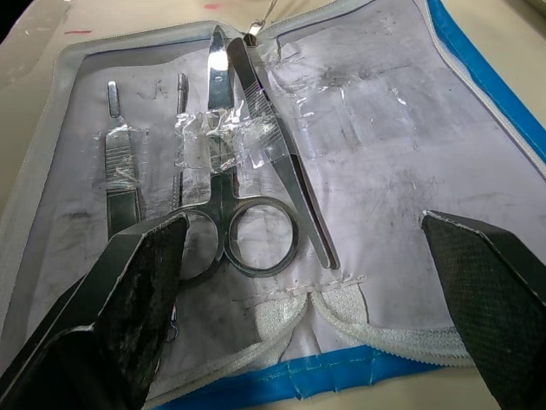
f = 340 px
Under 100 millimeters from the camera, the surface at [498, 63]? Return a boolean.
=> false
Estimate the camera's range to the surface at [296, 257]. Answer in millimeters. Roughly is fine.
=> I'd say 94 millimeters.
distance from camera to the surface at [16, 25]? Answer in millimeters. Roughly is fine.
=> Close to 188 millimeters.
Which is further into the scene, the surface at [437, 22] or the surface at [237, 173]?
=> the surface at [437, 22]
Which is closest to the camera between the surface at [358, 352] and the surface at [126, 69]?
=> The surface at [358, 352] is nearer the lens.
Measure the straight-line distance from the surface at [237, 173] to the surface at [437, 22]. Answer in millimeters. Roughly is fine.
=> The distance is about 115 millimeters.
